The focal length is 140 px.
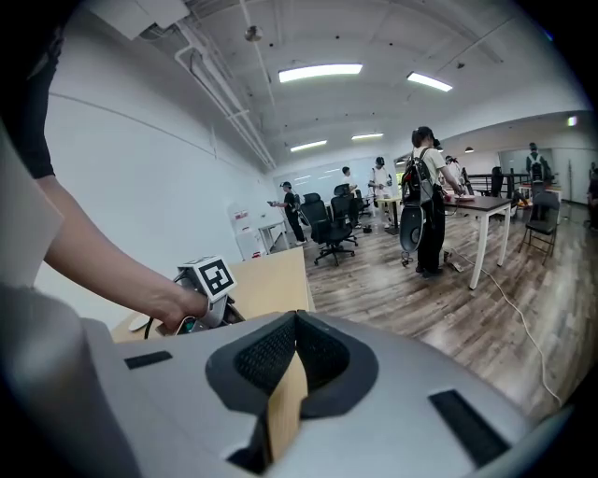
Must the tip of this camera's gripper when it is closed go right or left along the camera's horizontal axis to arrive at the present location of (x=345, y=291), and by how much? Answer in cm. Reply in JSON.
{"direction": "right", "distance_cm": 51.8}

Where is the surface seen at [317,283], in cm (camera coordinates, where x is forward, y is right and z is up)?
(175.7, 24.7, -53.7)

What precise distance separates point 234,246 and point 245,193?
4.576 ft

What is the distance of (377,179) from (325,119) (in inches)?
116.99

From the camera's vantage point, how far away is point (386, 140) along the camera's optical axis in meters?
3.960

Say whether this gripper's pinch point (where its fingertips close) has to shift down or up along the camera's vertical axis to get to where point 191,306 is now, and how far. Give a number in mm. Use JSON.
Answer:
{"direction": "down", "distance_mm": 42}

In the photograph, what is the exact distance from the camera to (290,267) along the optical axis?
2.084ft

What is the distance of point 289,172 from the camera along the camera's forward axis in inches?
172.12

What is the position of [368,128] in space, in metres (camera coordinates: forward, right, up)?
(3.848, 2.474, 3.976)

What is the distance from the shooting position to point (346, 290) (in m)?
1.448

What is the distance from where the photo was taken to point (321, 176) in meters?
4.385

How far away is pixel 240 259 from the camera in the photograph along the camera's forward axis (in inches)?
78.79

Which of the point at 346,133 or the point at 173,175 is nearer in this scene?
the point at 173,175

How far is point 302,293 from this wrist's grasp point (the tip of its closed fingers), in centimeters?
33.2

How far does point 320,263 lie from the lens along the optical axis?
2.254 metres

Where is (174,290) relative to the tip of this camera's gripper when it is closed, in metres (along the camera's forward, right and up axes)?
(0.053, -0.173, -0.019)

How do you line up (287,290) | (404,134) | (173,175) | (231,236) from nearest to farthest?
(287,290) → (173,175) → (231,236) → (404,134)

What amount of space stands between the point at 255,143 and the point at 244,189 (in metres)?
1.130

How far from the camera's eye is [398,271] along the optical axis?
1.448 meters

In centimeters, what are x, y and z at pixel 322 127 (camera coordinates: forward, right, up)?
(385.7, 81.7, 376.1)

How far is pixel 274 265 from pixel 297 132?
16.137 ft

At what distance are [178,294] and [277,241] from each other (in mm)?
4374

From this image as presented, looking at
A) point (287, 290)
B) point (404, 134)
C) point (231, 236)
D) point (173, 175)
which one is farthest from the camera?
point (404, 134)

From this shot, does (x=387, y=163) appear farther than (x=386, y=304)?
Yes

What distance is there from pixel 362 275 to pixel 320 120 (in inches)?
190.96

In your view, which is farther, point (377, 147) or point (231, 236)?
point (377, 147)

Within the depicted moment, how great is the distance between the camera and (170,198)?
934 millimetres
